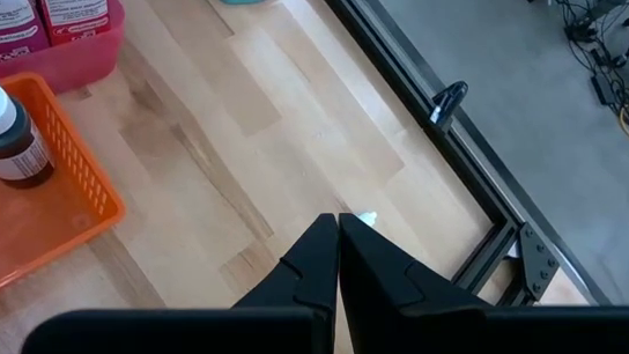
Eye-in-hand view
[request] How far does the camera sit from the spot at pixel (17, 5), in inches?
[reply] Roughly 7.9 inches from the viewpoint.
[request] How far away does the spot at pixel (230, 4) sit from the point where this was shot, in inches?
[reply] Maybe 14.9 inches.
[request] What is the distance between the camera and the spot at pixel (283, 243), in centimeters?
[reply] Depth: 32.4 centimeters.
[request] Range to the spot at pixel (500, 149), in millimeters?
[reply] It's roughly 1802 millimeters from the lens.
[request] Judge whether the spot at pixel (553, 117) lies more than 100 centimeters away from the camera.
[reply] Yes
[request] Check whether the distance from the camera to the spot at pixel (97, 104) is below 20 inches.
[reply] Yes
